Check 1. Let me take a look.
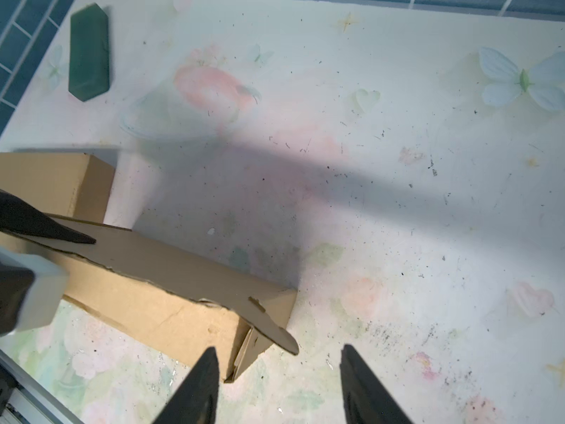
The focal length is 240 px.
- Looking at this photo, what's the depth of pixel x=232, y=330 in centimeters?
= 14.0
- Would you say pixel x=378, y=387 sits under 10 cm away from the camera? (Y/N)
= Y
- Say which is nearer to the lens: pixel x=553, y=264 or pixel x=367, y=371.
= pixel x=367, y=371
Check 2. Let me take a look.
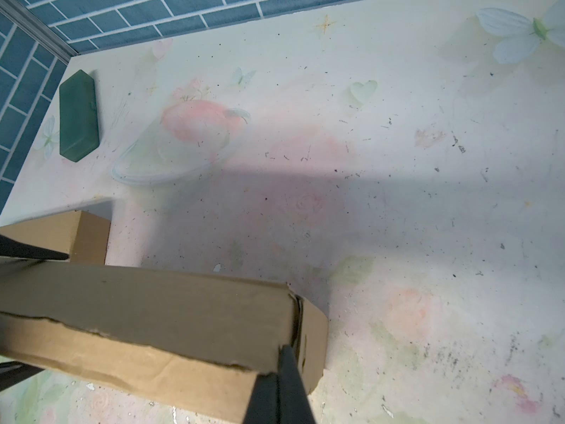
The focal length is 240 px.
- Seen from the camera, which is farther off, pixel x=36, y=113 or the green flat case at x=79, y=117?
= pixel x=36, y=113
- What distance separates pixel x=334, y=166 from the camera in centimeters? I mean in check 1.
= 34.3
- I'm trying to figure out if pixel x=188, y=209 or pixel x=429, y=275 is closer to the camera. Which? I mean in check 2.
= pixel x=429, y=275
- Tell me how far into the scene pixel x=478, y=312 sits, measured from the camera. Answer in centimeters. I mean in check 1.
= 26.9
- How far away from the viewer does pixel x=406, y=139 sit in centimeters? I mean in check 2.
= 29.1
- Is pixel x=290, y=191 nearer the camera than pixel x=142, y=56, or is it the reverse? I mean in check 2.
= pixel x=290, y=191
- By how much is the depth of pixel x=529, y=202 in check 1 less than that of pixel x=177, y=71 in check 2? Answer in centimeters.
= 17.1
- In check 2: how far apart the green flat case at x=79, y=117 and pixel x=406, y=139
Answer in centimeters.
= 58.0
